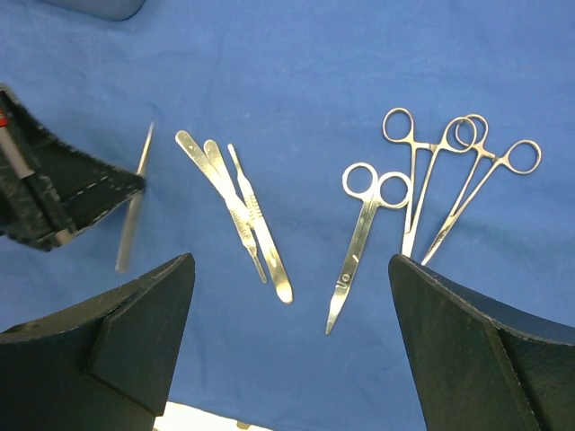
what's the gap in depth from the spot at pixel column 354, row 384 to the spot at pixel column 216, row 116
Give it in millimetres. 40 mm
what's the gap in depth from the spot at pixel column 473, row 332 to the spot at pixel column 115, row 224
Give it in millimetres. 220 mm
what's the gap in depth from the spot at pixel column 39, row 397 to the spot at pixel column 455, row 31
Give it in millimetres. 222 mm
From the viewpoint of this shot, is the spot at pixel column 402, row 239 under 610 mm away? Reply YES or NO. YES
How distant is the spot at pixel column 115, row 224 from the spot at pixel column 402, row 239? Give it in millimetres. 238 mm
